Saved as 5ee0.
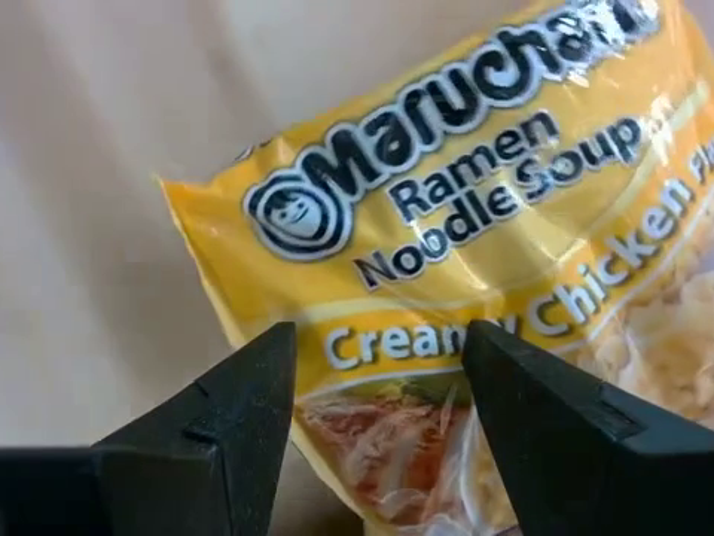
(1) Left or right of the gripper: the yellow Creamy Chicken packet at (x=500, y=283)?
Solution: Right.
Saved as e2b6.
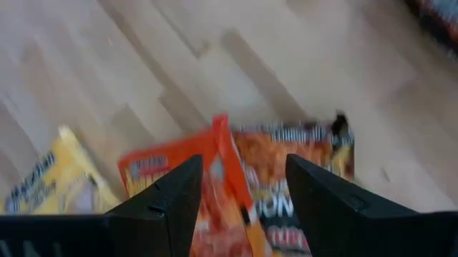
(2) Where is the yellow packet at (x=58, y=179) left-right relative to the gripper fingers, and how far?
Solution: Left by 18.8cm.
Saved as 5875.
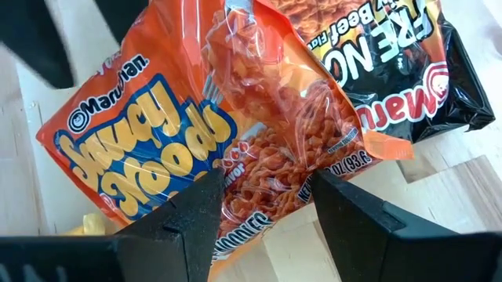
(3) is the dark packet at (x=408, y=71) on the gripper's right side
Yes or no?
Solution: Yes.
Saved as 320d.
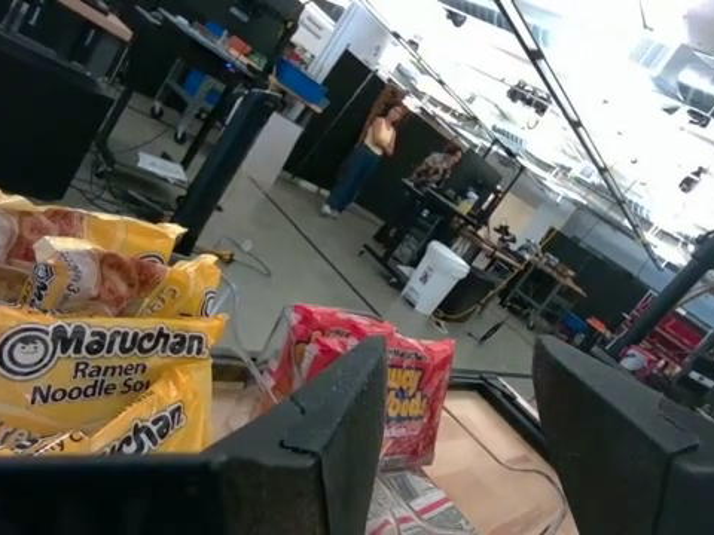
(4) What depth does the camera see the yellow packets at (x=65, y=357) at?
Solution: 21.4cm.
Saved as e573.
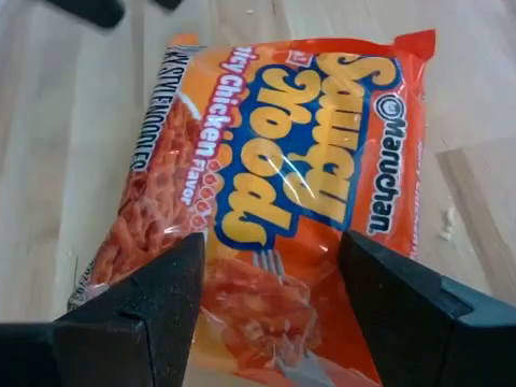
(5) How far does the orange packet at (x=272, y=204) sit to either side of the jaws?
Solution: Left by 0.3cm.
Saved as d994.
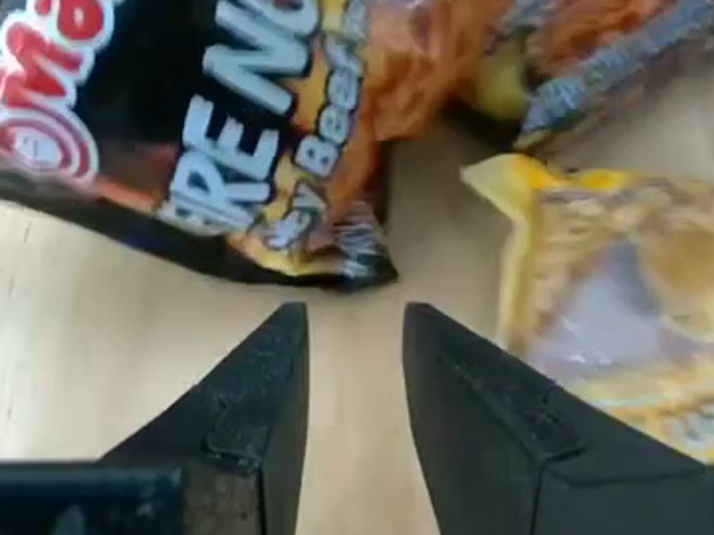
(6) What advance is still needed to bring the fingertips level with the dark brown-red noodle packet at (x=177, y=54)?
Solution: 1.6cm.
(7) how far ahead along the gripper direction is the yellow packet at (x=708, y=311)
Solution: 0.8cm.
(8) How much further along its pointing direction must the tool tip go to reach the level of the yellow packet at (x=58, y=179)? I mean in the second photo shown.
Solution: 11.0cm.
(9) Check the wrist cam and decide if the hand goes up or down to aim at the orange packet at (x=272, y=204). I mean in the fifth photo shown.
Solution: Up.
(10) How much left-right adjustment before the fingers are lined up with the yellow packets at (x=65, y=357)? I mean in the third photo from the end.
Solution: Left by 16.8cm.
